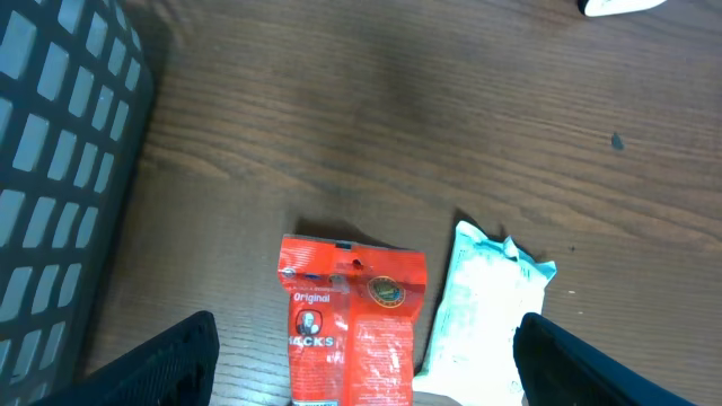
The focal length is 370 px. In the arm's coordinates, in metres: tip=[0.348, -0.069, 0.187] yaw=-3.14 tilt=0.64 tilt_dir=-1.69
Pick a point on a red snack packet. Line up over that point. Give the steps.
Red snack packet: pixel (354, 283)
Where the gripper would land: (339, 293)
Error right in the image ~ 0.011 m
Error up in the image ~ 0.007 m
Image right, in the arm's axes = (cos(yaw), sin(yaw)) = (cos(-3.14), sin(-3.14)) = (-1.000, -0.002)
Image up, in the arm's axes = (-sin(yaw), cos(yaw)) = (0.002, -1.000)
Move = error right * image right + error up * image up = 0.011 * (-1.000, -0.002) + 0.007 * (0.002, -1.000) = (-0.011, -0.007) m
Goal = tip + move = (0.348, -0.069) + (-0.011, -0.007) = (0.337, -0.076) m
Distance to move = sqrt((-0.011)**2 + (-0.007)**2) = 0.013 m
Lined up already (within 0.02 m)? 0.013 < 0.02, so yes
